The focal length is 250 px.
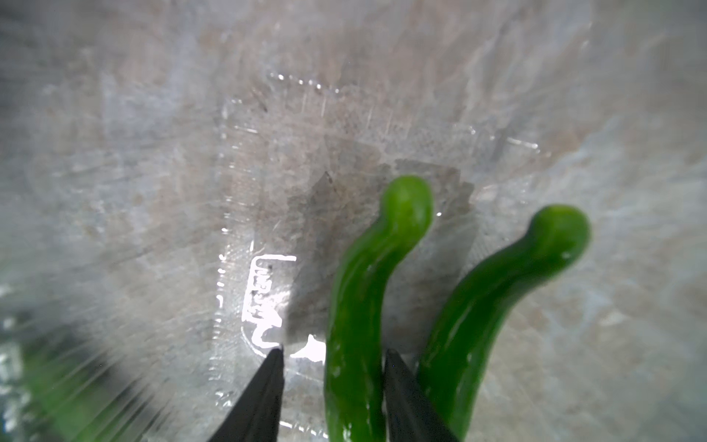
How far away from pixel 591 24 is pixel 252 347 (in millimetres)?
153

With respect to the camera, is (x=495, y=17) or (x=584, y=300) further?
(x=584, y=300)

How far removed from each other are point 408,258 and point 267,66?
0.248 feet

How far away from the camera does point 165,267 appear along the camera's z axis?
3.97 inches

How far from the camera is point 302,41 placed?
2.88 inches

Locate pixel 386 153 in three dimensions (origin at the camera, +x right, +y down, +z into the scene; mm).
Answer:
(16, -20, 80)

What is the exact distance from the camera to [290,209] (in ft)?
0.296

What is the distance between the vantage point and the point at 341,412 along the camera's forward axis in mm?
85

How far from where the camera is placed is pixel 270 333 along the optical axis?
0.107m

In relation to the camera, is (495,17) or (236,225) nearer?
(495,17)

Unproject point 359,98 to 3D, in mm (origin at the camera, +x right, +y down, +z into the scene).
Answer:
(7, -35, 76)

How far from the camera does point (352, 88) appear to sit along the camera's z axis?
0.248 feet

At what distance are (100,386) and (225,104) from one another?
0.136 meters

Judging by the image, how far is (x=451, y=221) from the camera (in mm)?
85

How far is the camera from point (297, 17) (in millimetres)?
71

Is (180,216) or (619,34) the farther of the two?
(180,216)

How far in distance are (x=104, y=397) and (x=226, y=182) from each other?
11.7 cm

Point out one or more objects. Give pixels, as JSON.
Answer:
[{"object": "clear plastic clamshell box", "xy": [267, 291]}]
